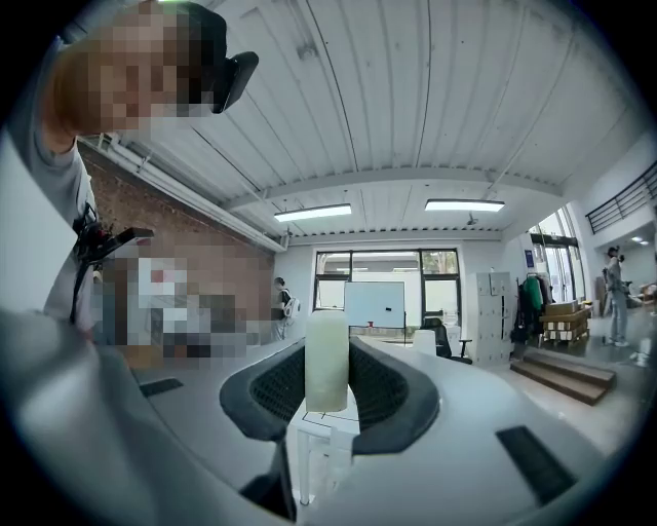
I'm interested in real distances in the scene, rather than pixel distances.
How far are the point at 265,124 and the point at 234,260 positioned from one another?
245.2cm

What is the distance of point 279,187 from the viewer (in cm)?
206.4

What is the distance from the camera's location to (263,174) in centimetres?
184.6

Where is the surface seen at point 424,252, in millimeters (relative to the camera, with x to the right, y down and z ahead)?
(2241, -227, 3374)

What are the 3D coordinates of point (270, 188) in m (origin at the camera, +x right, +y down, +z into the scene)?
(-0.900, -1.098, 2.117)

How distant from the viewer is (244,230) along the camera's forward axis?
2.676 m

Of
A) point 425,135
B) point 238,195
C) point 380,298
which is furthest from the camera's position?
point 380,298

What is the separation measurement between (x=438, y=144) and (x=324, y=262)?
10.911 feet

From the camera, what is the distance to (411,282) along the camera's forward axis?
3.312 meters

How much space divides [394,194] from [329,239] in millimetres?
1920

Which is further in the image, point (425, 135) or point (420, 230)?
point (420, 230)

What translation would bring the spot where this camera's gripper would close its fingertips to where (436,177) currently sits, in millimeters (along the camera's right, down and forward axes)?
(1242, -1036, 1360)

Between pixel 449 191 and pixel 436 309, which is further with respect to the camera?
pixel 436 309

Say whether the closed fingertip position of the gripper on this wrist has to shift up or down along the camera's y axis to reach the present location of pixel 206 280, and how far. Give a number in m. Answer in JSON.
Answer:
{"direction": "down", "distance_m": 0.270}

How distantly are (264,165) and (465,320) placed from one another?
4.596 m

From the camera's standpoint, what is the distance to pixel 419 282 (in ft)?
10.683

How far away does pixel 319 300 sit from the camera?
3846mm

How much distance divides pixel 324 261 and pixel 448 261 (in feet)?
10.027

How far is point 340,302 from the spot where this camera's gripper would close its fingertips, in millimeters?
3711

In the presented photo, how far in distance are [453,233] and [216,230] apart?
4.818 m

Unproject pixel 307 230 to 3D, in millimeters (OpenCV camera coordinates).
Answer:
(-549, -739, 3621)

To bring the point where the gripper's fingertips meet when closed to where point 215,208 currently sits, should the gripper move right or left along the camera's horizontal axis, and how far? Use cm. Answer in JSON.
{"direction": "left", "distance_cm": 175.8}

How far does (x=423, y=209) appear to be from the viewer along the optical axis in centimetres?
237.8

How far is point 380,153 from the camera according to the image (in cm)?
147.3

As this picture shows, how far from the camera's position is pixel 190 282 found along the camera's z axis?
1905 millimetres

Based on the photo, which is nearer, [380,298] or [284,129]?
[284,129]

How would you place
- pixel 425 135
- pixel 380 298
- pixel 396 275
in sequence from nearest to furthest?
pixel 425 135, pixel 380 298, pixel 396 275
